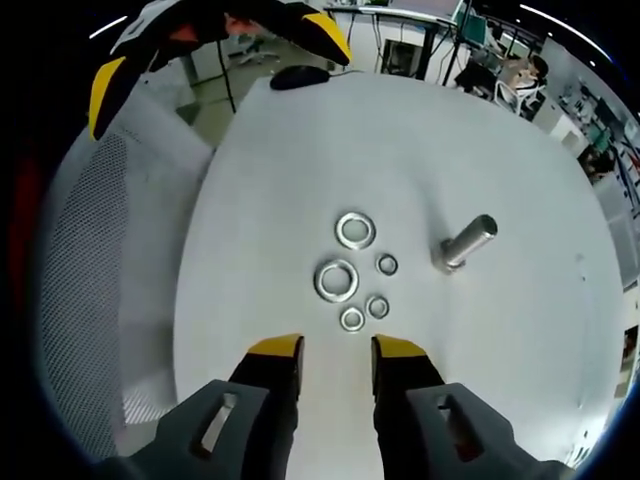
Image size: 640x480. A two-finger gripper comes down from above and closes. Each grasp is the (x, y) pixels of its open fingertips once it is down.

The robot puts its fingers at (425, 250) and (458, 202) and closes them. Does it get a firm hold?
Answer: No

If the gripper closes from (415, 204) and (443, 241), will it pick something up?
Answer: No

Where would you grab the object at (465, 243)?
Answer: [[452, 225], [478, 263]]

